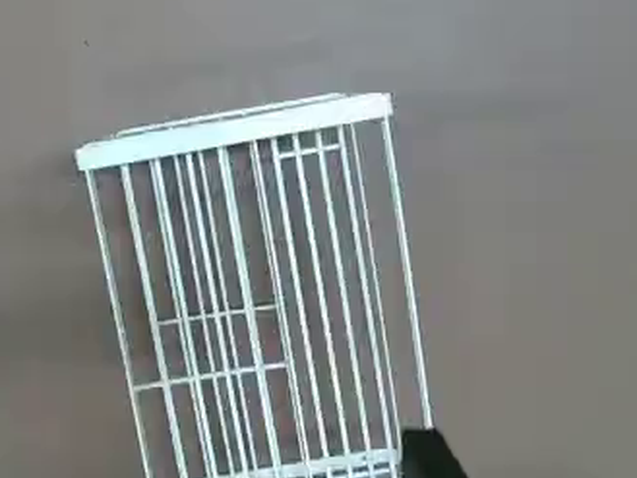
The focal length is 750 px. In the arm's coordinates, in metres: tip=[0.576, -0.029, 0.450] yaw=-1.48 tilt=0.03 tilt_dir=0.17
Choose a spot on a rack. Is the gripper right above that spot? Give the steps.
Rack: pixel (231, 130)
Spot straight below the gripper: (221, 195)
Offset right in the image ≈ 0.008 m
Offset up in the image ≈ 0.055 m
Image right, in the arm's axes = (cos(yaw), sin(yaw)) = (cos(-1.48), sin(-1.48)) = (0.091, -0.996)
Image up, in the arm's axes = (-sin(yaw), cos(yaw)) = (0.996, 0.091)
Move = offset right * image right + offset up * image up = 0.008 * (0.091, -0.996) + 0.055 * (0.996, 0.091) = (0.056, -0.003) m
New position = tip + move = (0.576, -0.029) + (0.056, -0.003) = (0.632, -0.032) m
Length of the move = sqrt(0.056^2 + (-0.003)^2) = 0.056 m
Lined up (within 0.02 m)? 0.056 >= 0.02, so no
